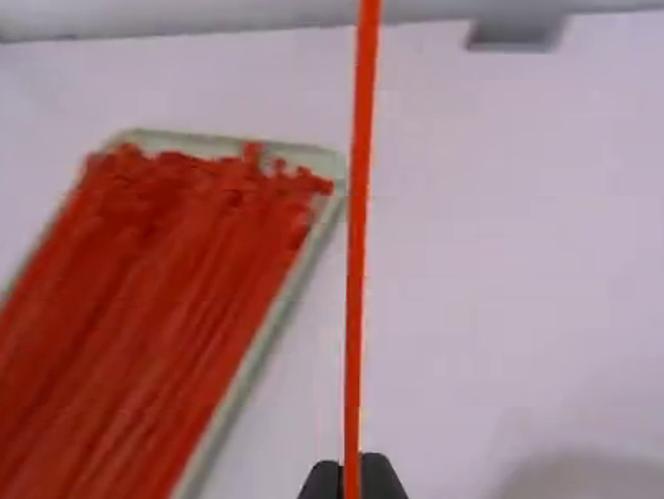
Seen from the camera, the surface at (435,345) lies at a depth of 0.329 m.
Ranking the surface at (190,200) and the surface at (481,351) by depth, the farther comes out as the surface at (190,200).
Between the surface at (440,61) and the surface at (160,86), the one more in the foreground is the surface at (440,61).
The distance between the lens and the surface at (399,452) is 0.307 m.
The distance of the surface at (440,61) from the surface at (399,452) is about 0.268 m.
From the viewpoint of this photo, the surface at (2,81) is 0.770 m away.
